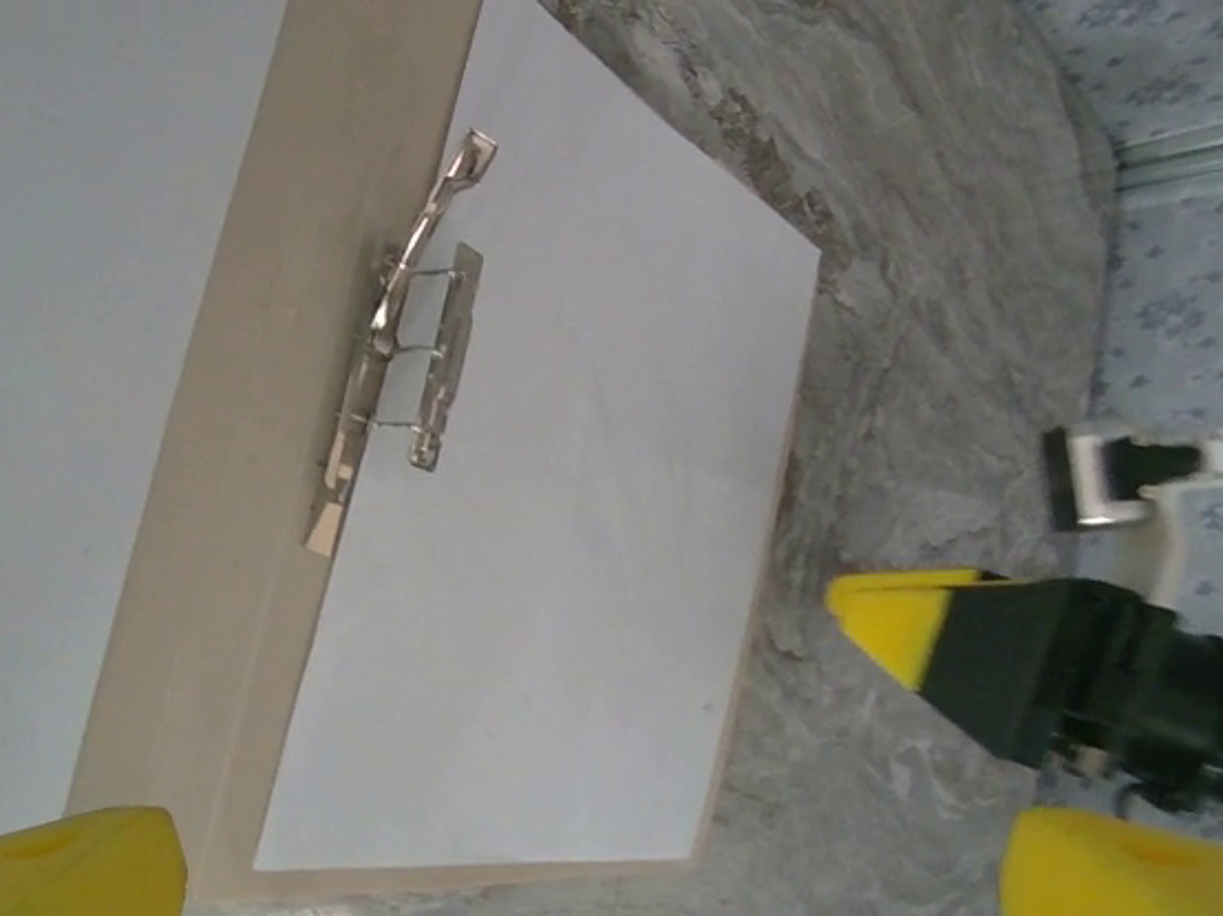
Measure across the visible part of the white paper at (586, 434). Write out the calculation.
Actual size ~ 29.7 cm
Edges: (472, 863), (668, 127)
Size in the image = sqrt((668 - 472)**2 + (863 - 127)**2) = 762 px
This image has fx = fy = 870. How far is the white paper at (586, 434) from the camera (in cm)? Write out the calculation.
Distance = focal length * actual size / size in the image = 870 * 29.7 / 762 = 33.9 cm
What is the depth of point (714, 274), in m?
0.38
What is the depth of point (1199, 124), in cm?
70.8
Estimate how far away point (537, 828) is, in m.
0.33
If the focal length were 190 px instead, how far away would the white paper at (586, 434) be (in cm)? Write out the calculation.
Distance = focal length * actual size / size in the image = 190 * 29.7 / 762 = 7.4 cm
